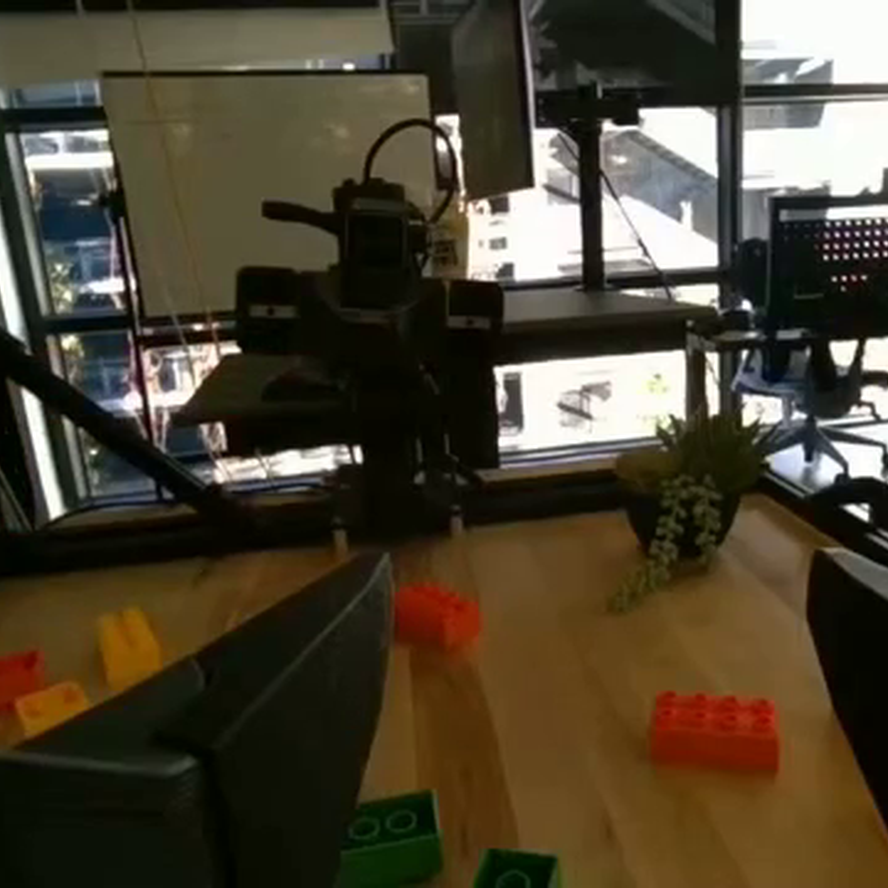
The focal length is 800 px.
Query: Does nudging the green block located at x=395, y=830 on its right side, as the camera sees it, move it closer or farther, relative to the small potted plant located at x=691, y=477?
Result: farther
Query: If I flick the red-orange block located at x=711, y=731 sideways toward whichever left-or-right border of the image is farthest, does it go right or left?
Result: left
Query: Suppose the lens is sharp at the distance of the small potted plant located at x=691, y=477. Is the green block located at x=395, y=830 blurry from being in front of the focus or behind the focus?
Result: in front of the focus
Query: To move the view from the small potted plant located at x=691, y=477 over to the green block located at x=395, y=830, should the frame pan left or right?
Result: left
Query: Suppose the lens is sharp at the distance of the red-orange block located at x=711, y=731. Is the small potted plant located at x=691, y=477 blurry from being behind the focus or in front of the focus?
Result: behind the focus
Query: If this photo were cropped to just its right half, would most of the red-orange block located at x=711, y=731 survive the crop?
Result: yes
